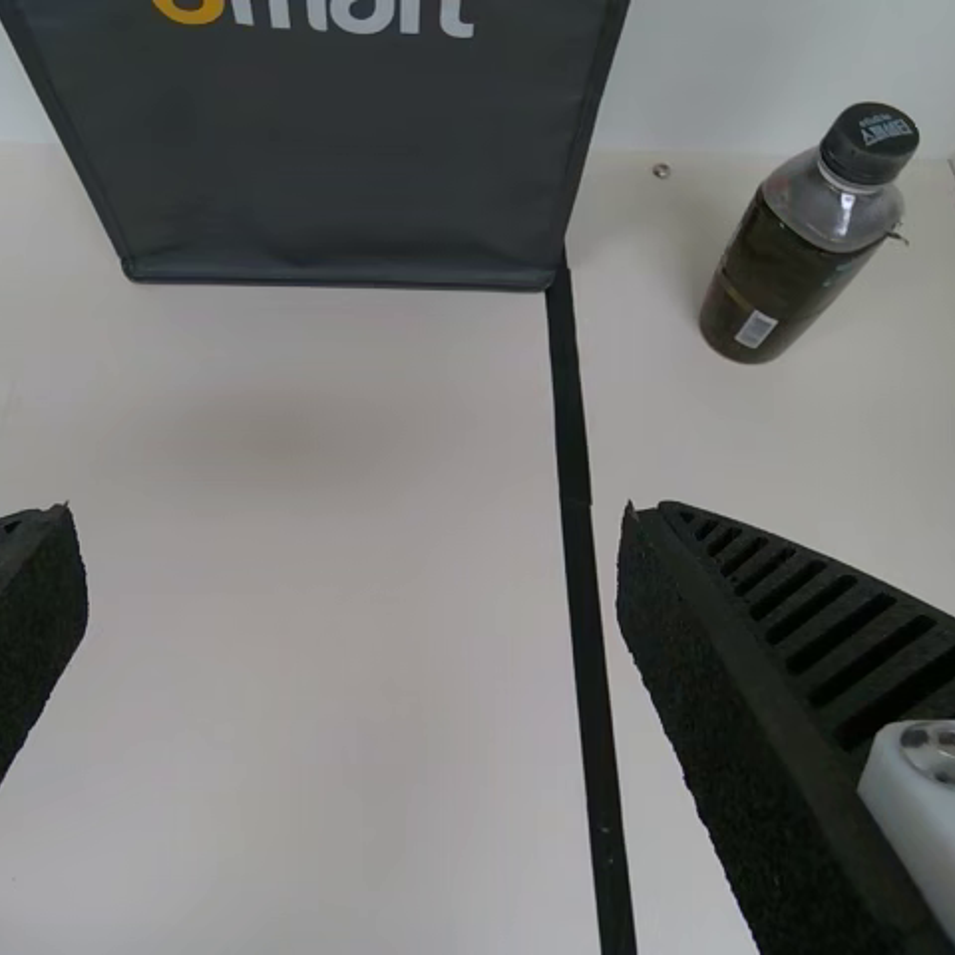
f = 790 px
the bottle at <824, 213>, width around 0.069 m
